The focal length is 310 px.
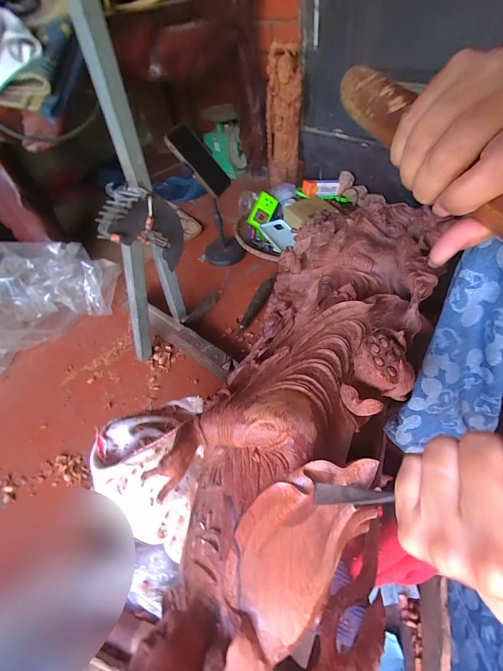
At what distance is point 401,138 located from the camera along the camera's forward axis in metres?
0.179

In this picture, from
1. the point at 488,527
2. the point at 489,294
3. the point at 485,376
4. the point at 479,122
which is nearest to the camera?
the point at 488,527

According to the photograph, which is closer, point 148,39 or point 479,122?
point 479,122

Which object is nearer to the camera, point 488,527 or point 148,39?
point 488,527

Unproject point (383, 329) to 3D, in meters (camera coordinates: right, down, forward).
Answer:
(0.117, -0.005, 0.274)

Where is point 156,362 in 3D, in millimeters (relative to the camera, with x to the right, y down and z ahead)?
(-201, 57, 653)

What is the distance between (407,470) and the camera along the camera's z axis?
15.5cm

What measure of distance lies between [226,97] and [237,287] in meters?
0.670

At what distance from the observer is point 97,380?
63.7cm

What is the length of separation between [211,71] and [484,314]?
971 millimetres

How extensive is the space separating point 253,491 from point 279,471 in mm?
22

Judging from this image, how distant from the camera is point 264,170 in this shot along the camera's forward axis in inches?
42.36

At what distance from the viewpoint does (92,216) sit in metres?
1.154

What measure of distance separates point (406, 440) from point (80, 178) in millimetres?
1252

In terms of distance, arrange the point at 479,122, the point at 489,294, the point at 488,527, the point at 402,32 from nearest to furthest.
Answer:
1. the point at 488,527
2. the point at 479,122
3. the point at 489,294
4. the point at 402,32

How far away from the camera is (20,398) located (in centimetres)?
61.9

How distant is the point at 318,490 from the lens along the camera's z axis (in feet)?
0.665

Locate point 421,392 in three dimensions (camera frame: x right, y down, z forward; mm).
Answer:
(169, 56, 306)

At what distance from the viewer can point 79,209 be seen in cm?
113.3

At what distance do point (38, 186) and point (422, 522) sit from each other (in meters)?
1.349

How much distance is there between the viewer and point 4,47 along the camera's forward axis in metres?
0.441

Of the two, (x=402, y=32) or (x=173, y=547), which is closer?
(x=173, y=547)

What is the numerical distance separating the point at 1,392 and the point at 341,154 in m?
1.049
